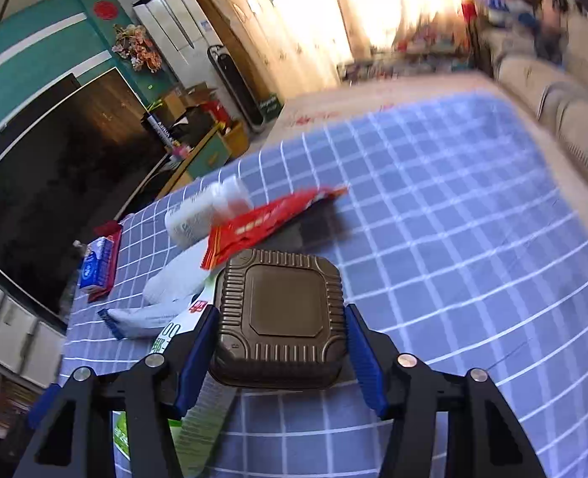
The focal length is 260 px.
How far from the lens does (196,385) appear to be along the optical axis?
0.07 metres

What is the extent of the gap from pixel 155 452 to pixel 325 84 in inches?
107.57

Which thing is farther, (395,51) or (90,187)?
(395,51)

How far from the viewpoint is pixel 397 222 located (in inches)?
7.45

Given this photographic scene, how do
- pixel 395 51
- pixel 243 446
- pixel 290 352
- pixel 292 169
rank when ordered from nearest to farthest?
pixel 290 352, pixel 243 446, pixel 292 169, pixel 395 51

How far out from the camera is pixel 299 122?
1.70 metres

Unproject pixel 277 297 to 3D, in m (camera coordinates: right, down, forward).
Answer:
(-0.007, 0.026, 0.115)

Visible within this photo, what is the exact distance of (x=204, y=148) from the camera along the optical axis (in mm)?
1705

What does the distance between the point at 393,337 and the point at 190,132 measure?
190.6 centimetres

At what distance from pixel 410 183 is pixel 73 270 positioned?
155.5 centimetres

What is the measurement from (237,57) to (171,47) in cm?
64.7

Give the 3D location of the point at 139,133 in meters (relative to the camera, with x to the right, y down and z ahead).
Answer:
(-1.089, -0.767, 1.499)

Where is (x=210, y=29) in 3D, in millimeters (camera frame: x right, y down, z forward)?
(-700, -1863, 1644)

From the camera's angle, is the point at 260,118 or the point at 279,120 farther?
the point at 260,118

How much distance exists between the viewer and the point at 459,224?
16.5 centimetres

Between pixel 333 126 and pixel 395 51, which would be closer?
pixel 333 126

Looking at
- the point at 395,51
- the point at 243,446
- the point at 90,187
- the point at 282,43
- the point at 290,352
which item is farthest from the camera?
the point at 282,43

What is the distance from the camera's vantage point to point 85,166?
3.755 feet

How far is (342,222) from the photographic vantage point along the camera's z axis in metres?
0.21

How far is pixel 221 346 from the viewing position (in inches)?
3.82

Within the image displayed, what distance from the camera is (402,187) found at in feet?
0.68

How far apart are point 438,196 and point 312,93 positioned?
7.630 feet

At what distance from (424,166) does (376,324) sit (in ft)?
0.49
